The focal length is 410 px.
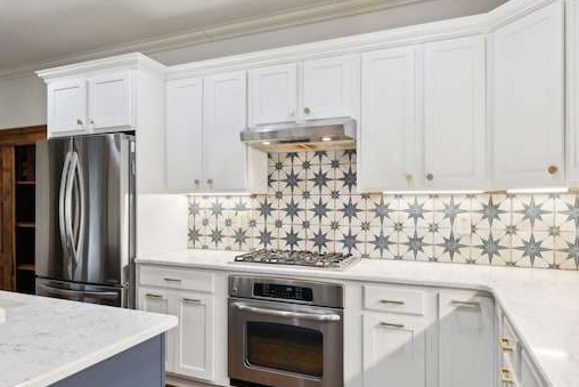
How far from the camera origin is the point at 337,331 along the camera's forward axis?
2345mm

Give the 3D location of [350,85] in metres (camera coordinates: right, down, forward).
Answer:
(0.40, -0.70, 2.67)

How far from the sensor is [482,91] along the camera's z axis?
7.68 ft

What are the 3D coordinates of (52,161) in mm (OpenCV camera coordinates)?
(-1822, -245, 3138)

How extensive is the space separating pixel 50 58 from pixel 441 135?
154 inches

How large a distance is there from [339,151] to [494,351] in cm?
160

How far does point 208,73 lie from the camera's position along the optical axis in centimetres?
309

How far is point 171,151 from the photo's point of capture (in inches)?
127

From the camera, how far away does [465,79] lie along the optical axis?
7.82 ft

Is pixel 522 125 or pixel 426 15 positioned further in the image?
pixel 426 15

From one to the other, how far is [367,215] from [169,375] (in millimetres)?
1857

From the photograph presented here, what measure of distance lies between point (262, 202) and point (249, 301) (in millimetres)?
897

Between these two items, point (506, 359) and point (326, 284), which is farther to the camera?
point (326, 284)

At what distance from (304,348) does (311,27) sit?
2.34 meters

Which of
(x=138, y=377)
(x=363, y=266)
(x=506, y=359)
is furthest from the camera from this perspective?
(x=363, y=266)

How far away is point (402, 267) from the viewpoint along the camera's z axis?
2.52 metres

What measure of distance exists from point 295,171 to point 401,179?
883 millimetres

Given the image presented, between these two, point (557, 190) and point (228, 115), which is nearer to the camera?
point (557, 190)

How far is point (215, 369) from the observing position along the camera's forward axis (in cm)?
268

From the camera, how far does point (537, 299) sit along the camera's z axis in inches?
66.6

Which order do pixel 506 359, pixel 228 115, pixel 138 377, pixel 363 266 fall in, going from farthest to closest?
pixel 228 115 > pixel 363 266 > pixel 506 359 > pixel 138 377

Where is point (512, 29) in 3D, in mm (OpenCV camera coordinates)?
(1197, -881, 2221)

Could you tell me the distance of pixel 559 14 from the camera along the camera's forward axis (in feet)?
6.57
